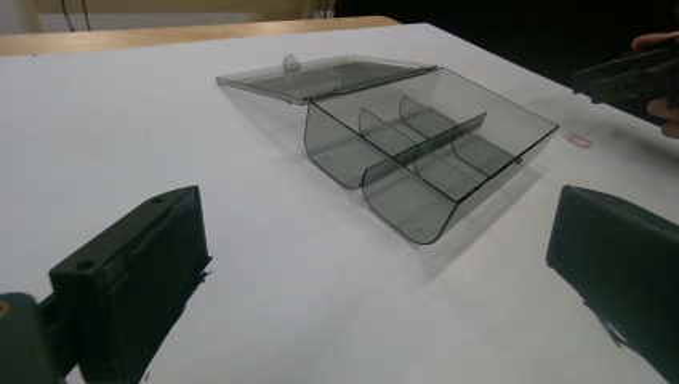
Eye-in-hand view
Question: What's the distance to the box seen at (409, 208) from the camera position (millimetres)?
Answer: I'd say 212 millimetres.

Question: how far is it the box seen at (409, 208) to point (141, 194)
In millimetres, please.
Answer: I'd say 160 millimetres.

Question: dist point (274, 143) to point (184, 130) (millimetres)?
Answer: I'd say 67 millimetres.

Question: How far is point (364, 32) away from point (505, 112) (millimetres)?
Answer: Just about 299 millimetres.

